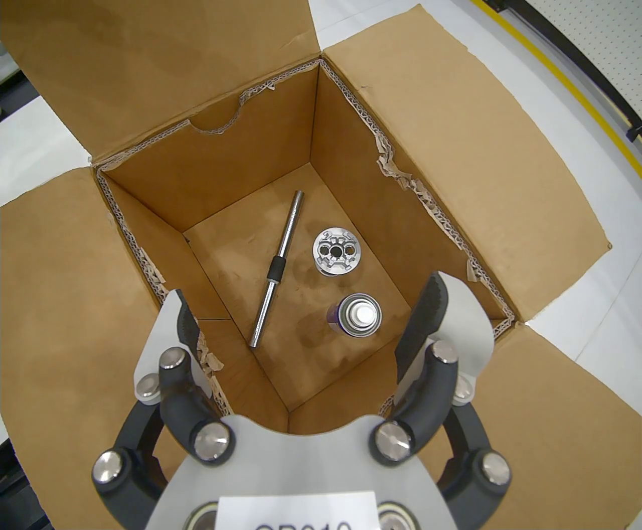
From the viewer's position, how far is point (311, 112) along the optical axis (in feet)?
0.917

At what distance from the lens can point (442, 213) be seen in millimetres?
198

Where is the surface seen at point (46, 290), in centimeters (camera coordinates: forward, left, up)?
(17.6, 19.2, -1.0)

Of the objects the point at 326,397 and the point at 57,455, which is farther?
the point at 326,397

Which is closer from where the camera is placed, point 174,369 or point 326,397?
point 174,369

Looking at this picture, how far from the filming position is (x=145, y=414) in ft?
0.262

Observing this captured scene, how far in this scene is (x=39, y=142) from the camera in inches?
14.13

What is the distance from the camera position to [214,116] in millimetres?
219

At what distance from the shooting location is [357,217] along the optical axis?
1.088 feet

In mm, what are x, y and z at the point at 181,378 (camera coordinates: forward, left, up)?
(75, 38, -32)

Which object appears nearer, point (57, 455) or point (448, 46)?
point (57, 455)

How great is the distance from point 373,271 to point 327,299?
0.078 metres

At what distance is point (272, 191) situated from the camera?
1.181 feet

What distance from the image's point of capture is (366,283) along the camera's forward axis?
0.342 meters

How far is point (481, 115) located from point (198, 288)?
332mm

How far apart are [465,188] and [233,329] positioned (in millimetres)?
289

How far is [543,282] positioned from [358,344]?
0.697ft
